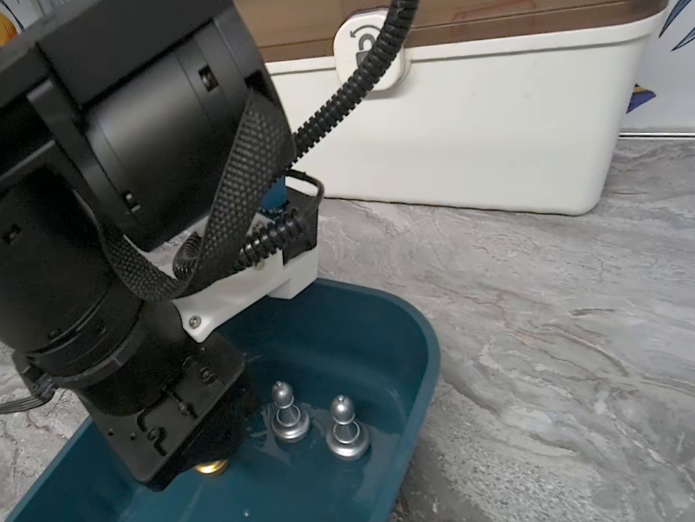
- From this vantage point, how far off is point (x=245, y=184), in meters? A rough figure will do.
- 0.14 metres
- how much deeper in the frame is point (x=341, y=404) than point (x=3, y=241)
Report lengths in meters. A rough figure will do.
- 0.14 metres
- What depth would a depth sensor at the camera report for point (x=284, y=466), in meters? A rough figure will do.
- 0.28 metres
- How far back from the lens is point (x=245, y=289), in meters? A rough figure will do.
- 0.23 metres
